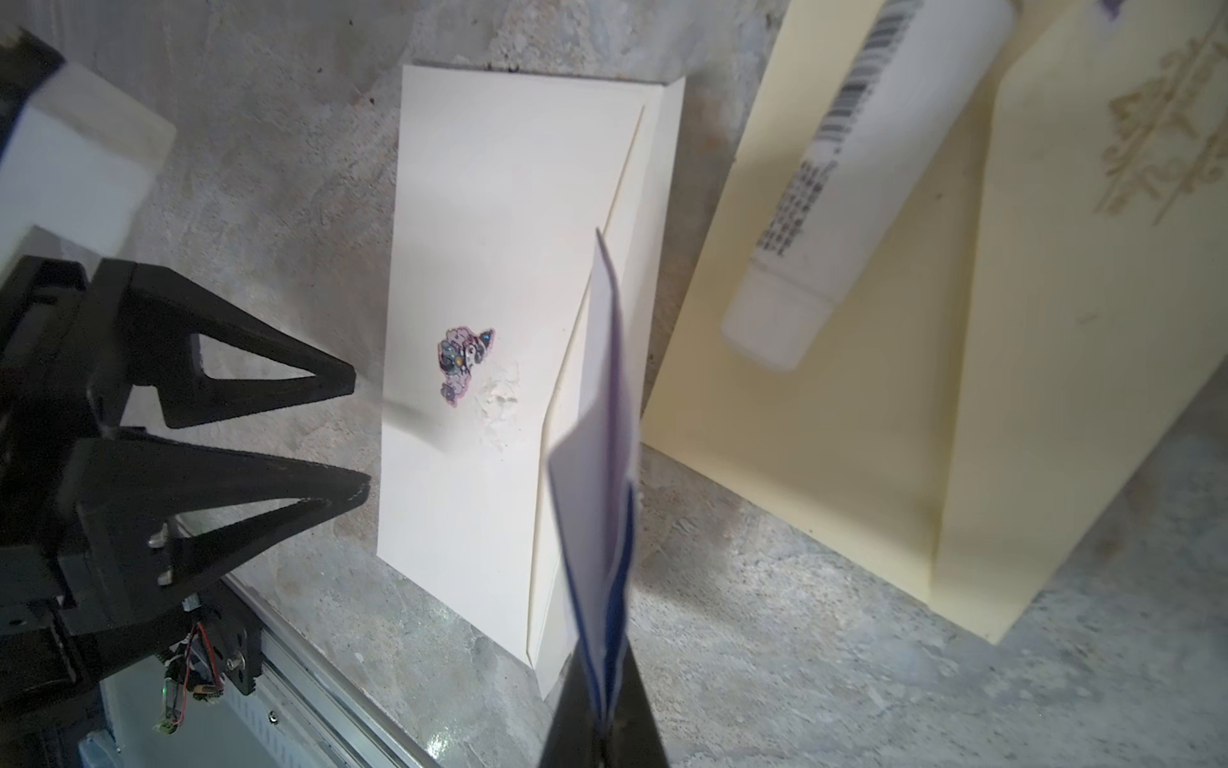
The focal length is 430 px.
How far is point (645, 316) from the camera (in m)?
0.14
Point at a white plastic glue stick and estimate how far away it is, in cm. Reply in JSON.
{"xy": [931, 46], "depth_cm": 8.5}
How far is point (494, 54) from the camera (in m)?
0.16
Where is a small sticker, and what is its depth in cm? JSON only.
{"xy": [462, 347], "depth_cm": 18.5}
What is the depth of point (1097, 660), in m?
0.11
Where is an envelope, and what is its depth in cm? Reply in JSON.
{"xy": [535, 161], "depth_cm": 15.6}
